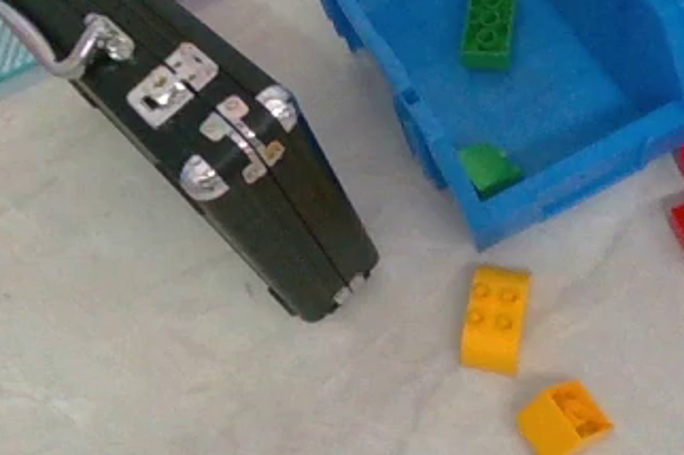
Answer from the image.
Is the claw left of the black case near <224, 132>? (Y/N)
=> N
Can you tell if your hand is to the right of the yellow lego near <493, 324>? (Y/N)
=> N
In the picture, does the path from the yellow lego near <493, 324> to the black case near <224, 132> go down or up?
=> up
